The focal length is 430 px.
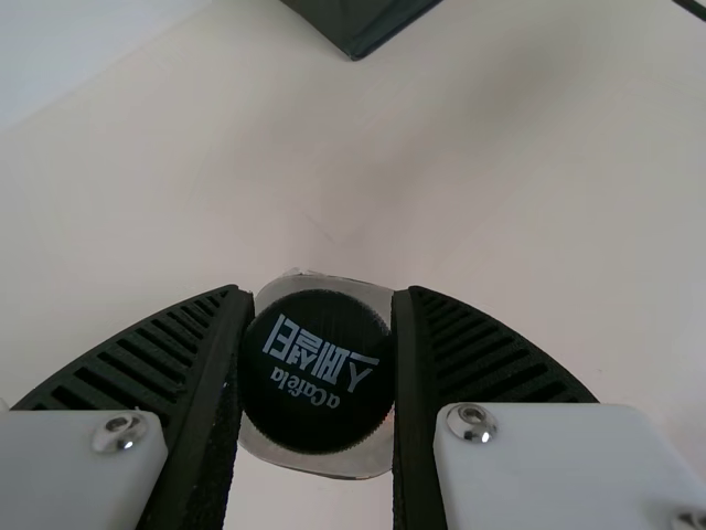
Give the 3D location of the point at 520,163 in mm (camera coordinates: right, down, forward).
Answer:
(135, -76, 347)

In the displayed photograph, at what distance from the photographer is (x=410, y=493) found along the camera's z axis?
0.064 metres

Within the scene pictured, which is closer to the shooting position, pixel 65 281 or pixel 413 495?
pixel 413 495

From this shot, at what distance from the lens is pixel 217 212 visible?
1.056ft

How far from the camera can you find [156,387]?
8.3 centimetres

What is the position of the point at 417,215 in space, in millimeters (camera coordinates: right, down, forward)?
(49, -32, 328)

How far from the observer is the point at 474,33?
38.8 cm

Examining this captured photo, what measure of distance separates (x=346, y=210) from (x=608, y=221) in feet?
0.671

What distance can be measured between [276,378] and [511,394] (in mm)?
52

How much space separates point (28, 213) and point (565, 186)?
0.412 metres

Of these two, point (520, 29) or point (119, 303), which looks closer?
point (119, 303)

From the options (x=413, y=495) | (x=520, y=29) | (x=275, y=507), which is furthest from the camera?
(x=520, y=29)

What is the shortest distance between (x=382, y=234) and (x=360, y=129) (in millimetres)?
93

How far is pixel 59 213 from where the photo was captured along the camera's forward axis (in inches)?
12.45

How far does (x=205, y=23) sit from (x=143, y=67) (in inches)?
2.68

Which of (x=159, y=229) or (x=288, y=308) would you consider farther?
(x=159, y=229)

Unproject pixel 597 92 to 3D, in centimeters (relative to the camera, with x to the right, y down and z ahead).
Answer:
(21.4, -14.5, 37.3)

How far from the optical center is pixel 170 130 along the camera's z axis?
1.123 ft

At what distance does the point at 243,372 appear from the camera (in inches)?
4.03

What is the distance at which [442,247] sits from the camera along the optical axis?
12.63 inches

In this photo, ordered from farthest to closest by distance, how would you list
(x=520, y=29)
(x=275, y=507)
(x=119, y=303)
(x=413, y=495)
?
1. (x=520, y=29)
2. (x=119, y=303)
3. (x=275, y=507)
4. (x=413, y=495)

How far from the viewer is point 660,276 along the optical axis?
1.052 ft

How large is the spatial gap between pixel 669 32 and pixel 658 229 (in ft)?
0.676
